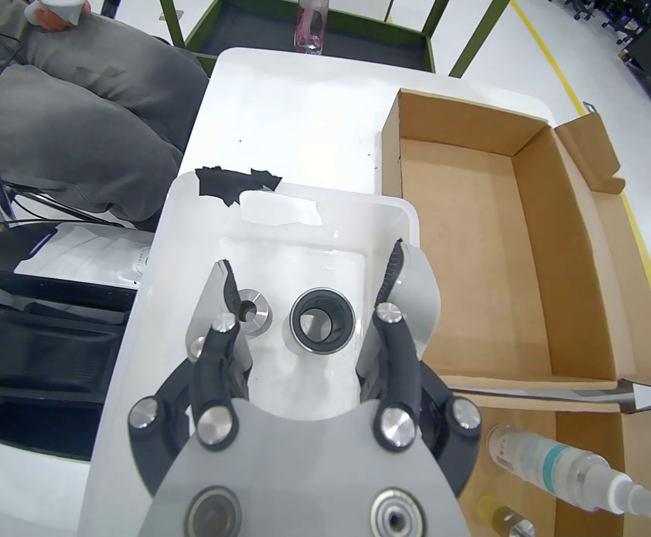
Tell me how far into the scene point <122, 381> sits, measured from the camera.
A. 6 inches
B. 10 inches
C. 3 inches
A. 6 inches
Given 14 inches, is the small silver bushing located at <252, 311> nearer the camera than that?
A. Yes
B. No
A. Yes
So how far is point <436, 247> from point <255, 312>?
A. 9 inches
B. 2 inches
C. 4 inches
A. 9 inches
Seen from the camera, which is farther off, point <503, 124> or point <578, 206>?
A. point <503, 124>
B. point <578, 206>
A. point <503, 124>
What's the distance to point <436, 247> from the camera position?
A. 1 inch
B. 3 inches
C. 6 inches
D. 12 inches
D. 12 inches
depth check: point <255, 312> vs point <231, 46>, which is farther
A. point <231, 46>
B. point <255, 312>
A. point <231, 46>
